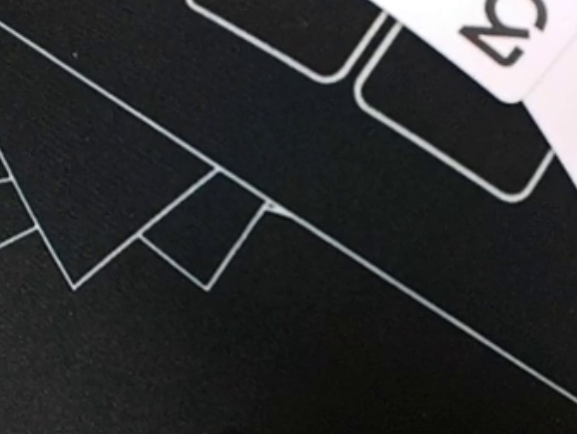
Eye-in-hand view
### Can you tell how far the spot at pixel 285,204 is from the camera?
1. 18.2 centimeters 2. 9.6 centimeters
2. 9.6 centimeters

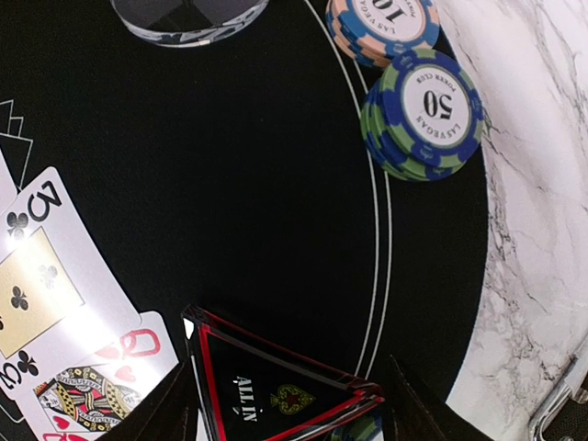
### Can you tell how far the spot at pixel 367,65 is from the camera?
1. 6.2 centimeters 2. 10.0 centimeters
2. 10.0 centimeters

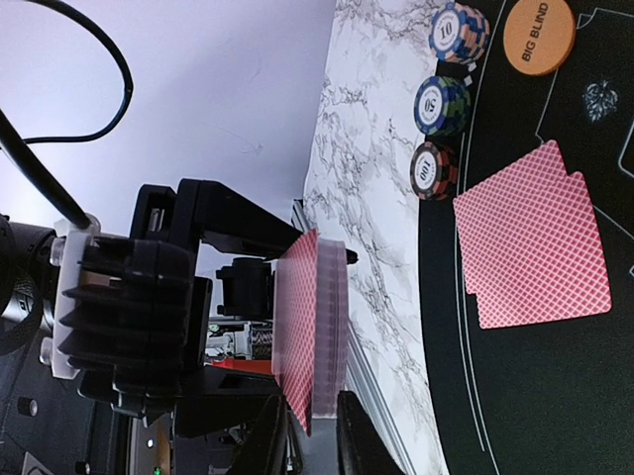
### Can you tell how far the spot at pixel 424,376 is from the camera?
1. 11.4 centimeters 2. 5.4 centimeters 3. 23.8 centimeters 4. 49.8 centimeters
3. 23.8 centimeters

